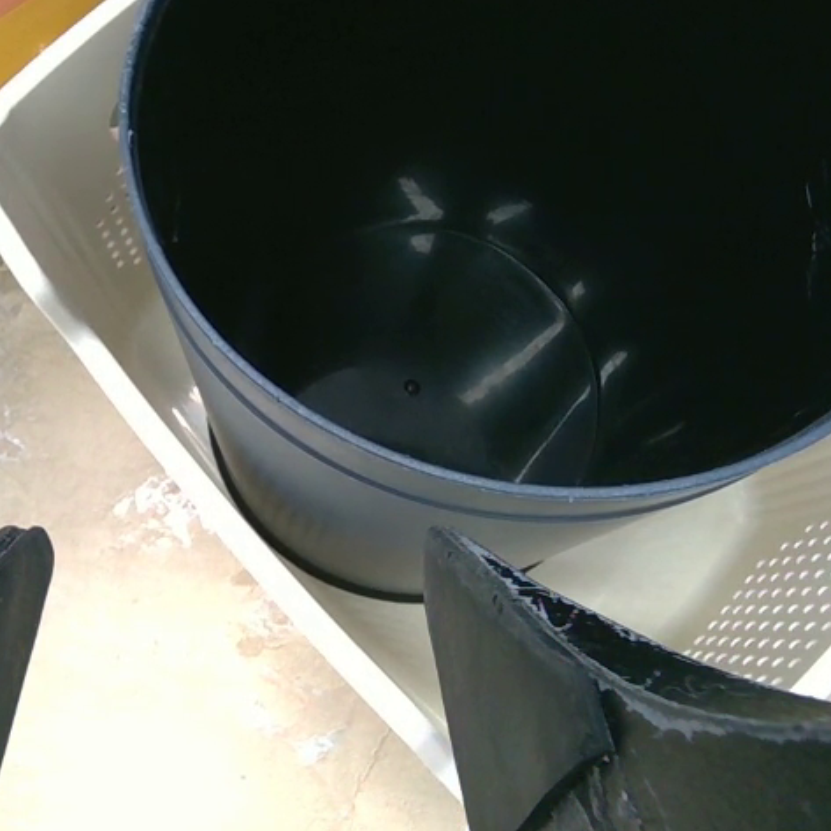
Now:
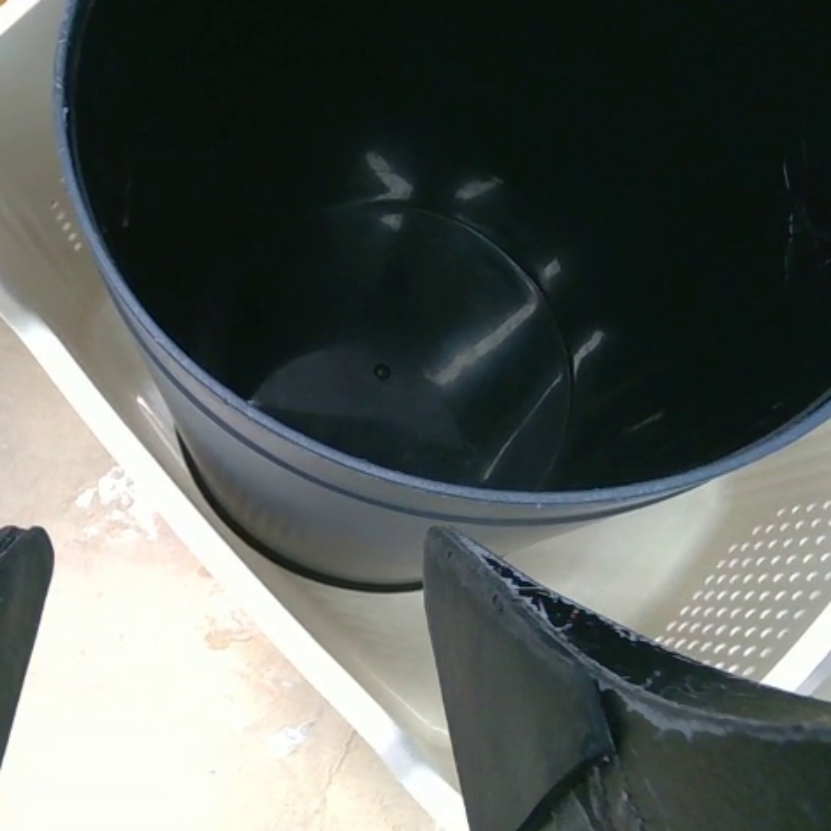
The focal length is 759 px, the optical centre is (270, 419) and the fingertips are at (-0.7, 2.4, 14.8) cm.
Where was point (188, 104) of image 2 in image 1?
[234, 128]
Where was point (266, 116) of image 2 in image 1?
[304, 141]
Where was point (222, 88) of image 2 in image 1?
[264, 114]
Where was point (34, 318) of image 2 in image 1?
[84, 328]
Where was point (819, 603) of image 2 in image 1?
out of view
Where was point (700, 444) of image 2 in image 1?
[724, 449]
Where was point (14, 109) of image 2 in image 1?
[70, 135]
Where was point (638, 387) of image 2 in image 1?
[661, 401]
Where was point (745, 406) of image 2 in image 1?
[769, 416]
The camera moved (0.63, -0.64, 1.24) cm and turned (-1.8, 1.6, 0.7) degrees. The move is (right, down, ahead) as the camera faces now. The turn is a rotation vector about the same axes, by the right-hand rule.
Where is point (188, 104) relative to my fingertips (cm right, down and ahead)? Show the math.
Match in image 1: (234, 128)
Lens distortion: small
Corrected for the turn = (234, 128) rotated by (1.8, -1.6, -0.7) degrees = (208, 100)
Disparity in x = 208 - 188 = 20 px
Pixels from centre = 208 - 270 = -62 px
Depth = (focal length * move right - pixels from centre * move ahead) / disparity = (759 * 0.63 - (-62) * 1.24) / 20 = (478.17 - (-76.88)) / 20 = 555.05 / 20 = 27.8 cm
Right of the camera = (x - centre x) * depth / focal length = (188 - 270) * 27.8 / 759 = -3.0 cm
Down from the camera = (y - centre y) * depth / focal length = (104 - 419) * 27.8 / 759 = -11.5 cm
From the fingertips = (right, down, depth) - fingertips = (-3.0, -11.5, 27.8) - (-0.7, 2.4, 14.8) = (-2.3, -13.9, 13.0) cm
Is that point where the fingertips would close? no
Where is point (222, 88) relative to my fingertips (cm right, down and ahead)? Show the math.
Match in image 1: (264, 114)
Lens distortion: small
Corrected for the turn = (264, 114) rotated by (1.8, -1.6, -0.7) degrees = (239, 86)
Disparity in x = 239 - 222 = 17 px
Pixels from centre = 239 - 270 = -31 px
Depth = (focal length * move right - pixels from centre * move ahead) / disparity = (759 * 0.63 - (-31) * 1.24) / 17 = (478.17 - (-38.44)) / 17 = 516.61 / 17 = 30.4 cm
Right of the camera = (x - centre x) * depth / focal length = (222 - 270) * 30.4 / 759 = -1.9 cm
Down from the camera = (y - centre y) * depth / focal length = (88 - 419) * 30.4 / 759 = -13.3 cm
From the fingertips = (right, down, depth) - fingertips = (-1.9, -13.3, 30.4) - (-0.7, 2.4, 14.8) = (-1.2, -15.7, 15.6) cm
Is that point where the fingertips would close? no
